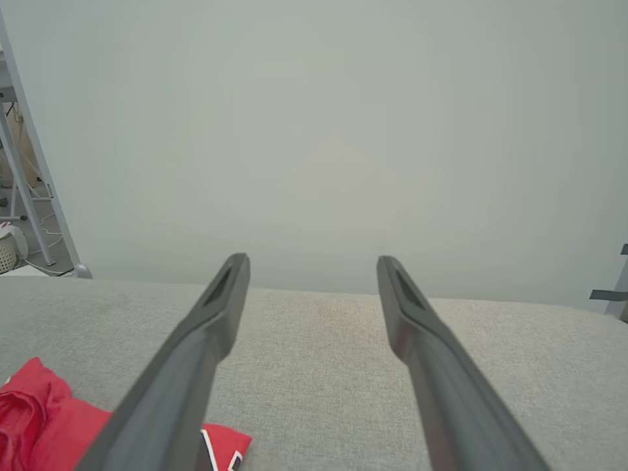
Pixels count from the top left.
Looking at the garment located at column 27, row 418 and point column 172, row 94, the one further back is point column 172, row 94.
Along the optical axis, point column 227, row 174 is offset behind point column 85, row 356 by 24.1 cm.
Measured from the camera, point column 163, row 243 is 62.4 cm away.
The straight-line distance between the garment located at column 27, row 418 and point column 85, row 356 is 10.5 cm.
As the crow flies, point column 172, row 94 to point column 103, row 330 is 37.8 cm.
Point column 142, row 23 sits 48.1 cm from the camera.
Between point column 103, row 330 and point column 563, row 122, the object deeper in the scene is point column 563, row 122.
